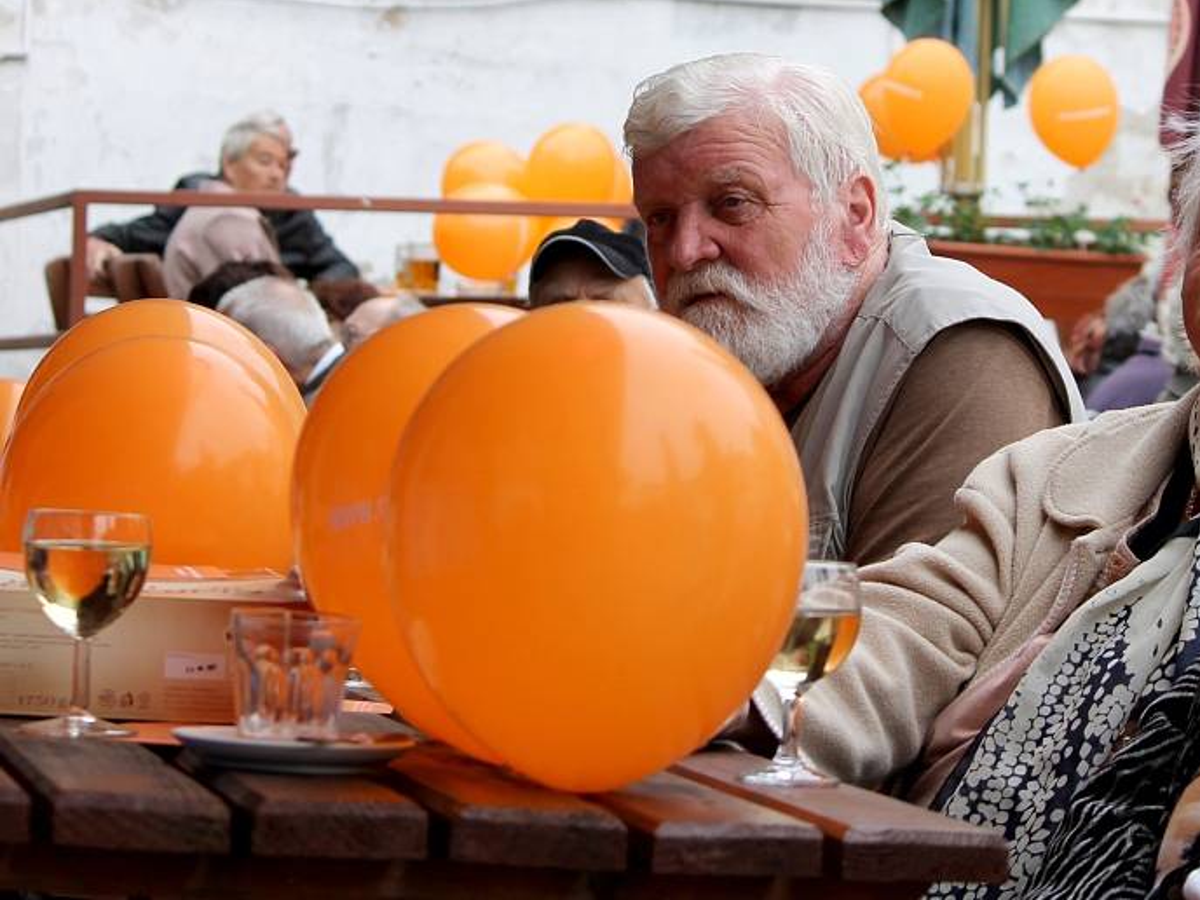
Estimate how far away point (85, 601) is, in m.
2.05
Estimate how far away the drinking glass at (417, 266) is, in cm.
978.1
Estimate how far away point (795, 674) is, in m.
2.11
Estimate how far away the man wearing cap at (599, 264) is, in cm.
503.1
